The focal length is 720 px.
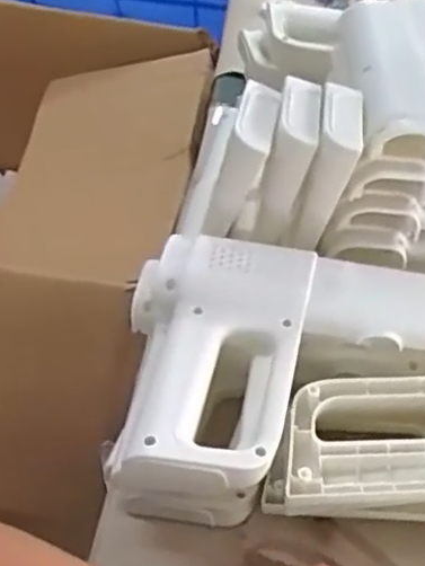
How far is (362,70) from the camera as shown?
0.55 meters

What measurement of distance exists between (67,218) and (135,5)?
0.49 meters

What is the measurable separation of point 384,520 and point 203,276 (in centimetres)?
20.5

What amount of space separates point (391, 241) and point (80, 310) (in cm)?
26.9

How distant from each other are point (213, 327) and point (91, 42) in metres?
0.66

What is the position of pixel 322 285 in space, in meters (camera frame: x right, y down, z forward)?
(0.075, 0.002, 0.485)

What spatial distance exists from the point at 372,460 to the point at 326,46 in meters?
0.43

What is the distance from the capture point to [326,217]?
1.753 ft

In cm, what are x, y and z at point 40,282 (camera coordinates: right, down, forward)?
(-14.6, 0.1, 64.5)

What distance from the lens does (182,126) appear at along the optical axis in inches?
32.97

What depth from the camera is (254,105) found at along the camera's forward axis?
506 mm

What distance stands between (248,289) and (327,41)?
351mm

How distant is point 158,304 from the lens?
492mm

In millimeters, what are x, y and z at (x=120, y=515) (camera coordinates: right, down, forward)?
(-63, 160, 493)

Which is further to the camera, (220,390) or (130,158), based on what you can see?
(130,158)

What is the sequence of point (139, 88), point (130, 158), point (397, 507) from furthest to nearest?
point (139, 88) → point (130, 158) → point (397, 507)

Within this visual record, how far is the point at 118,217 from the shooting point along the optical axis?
826 millimetres

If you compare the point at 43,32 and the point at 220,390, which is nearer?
the point at 220,390

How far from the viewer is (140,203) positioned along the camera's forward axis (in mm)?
819

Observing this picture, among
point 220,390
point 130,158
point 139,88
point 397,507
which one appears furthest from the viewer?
point 139,88

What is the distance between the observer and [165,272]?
0.49 meters

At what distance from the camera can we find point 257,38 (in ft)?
2.43

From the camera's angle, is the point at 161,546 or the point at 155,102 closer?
the point at 161,546
